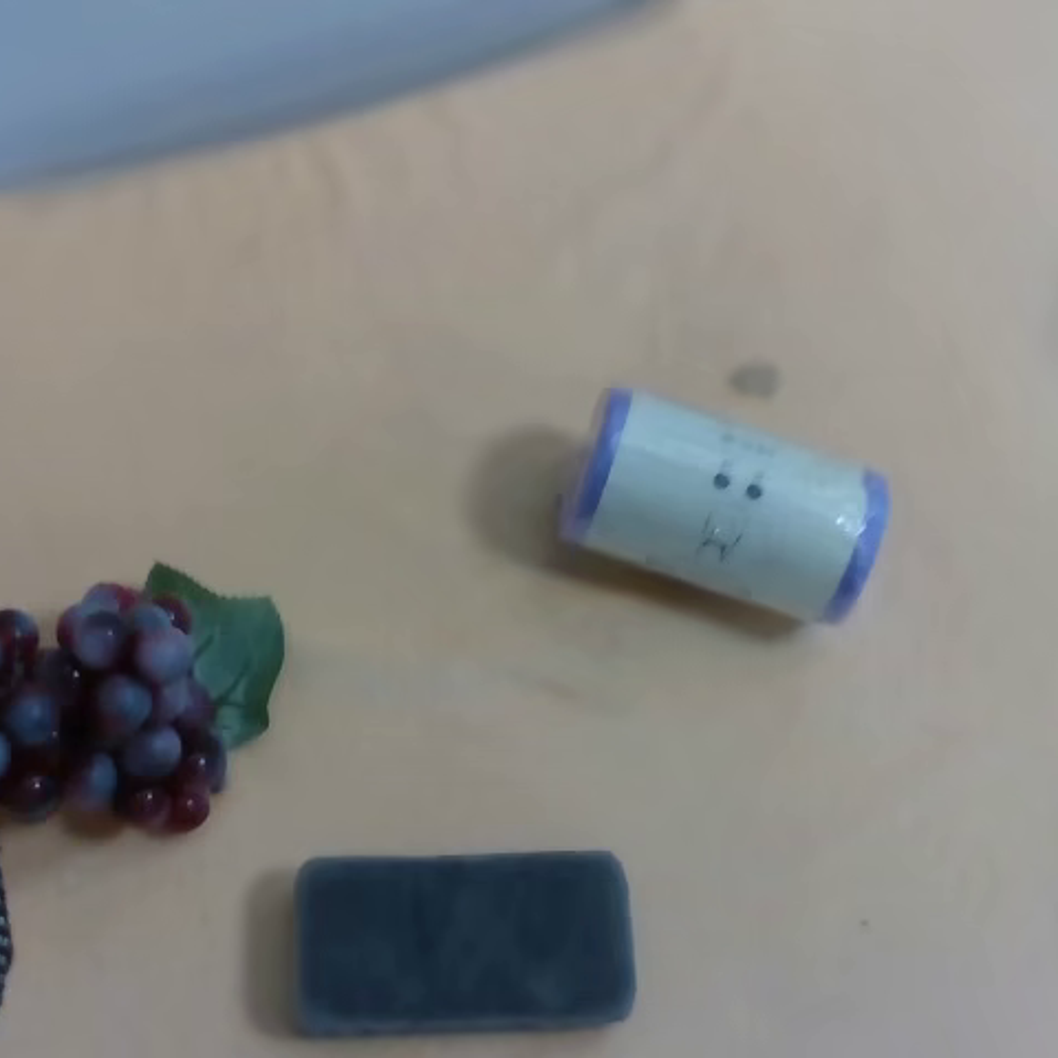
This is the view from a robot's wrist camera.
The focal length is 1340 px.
**To grasp the cylinder at 697,497, what opening width is needed?**
Approx. 6.3 cm

**What length does the cylinder at 697,497 have?**
Approx. 11.2 cm

**Measure the straight-line distance from the green leaf at 236,633 to the cylinder at 697,497.**
Approx. 17.4 cm

